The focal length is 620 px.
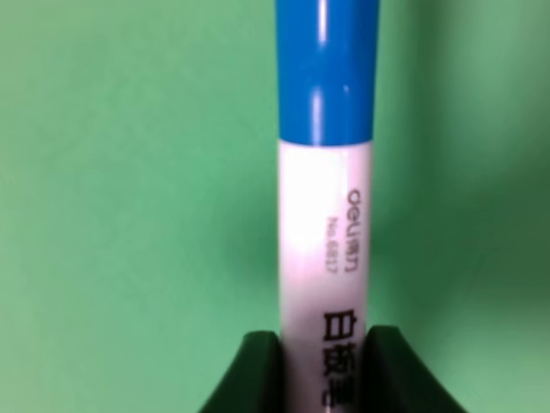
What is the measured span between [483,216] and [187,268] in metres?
0.088

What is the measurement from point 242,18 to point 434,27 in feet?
0.163

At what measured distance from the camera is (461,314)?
0.633ft

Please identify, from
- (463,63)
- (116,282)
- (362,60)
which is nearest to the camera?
(362,60)

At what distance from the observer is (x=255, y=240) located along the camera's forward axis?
0.604 ft

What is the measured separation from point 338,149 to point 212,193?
87 millimetres

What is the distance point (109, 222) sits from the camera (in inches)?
7.17

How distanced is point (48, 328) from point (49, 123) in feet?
0.210

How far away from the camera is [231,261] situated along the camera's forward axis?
0.186 m

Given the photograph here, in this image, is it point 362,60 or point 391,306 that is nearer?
point 362,60

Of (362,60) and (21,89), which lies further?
(21,89)

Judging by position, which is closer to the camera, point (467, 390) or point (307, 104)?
point (307, 104)

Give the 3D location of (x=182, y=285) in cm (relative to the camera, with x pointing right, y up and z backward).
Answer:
(-2.8, -2.4, -18.9)

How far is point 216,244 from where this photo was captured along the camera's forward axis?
0.606ft

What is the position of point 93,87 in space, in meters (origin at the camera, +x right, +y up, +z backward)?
(-0.048, 0.032, -0.169)

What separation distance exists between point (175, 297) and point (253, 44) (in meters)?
0.078

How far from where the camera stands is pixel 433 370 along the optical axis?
0.200 m

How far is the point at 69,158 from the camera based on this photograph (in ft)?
0.575

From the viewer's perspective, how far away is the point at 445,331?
0.195m

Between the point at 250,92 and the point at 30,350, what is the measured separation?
4.16 inches

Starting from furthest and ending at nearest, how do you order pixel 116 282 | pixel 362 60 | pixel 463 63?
pixel 116 282 > pixel 463 63 > pixel 362 60

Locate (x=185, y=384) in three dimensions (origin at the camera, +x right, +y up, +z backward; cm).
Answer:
(-2.9, -5.7, -20.1)

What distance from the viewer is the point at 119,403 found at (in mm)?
203
